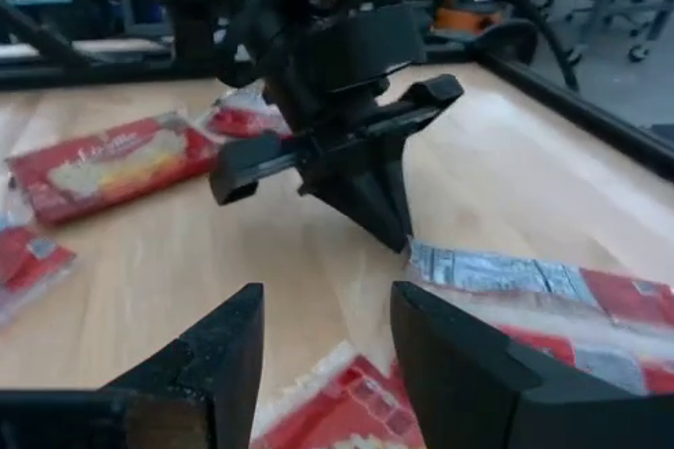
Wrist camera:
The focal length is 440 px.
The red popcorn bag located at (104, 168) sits 0.273 m from the gripper's fingertips.
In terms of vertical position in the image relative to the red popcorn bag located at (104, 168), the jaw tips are further down.
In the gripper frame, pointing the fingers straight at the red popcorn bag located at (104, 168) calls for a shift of 0.146 m left and 0.022 m down.
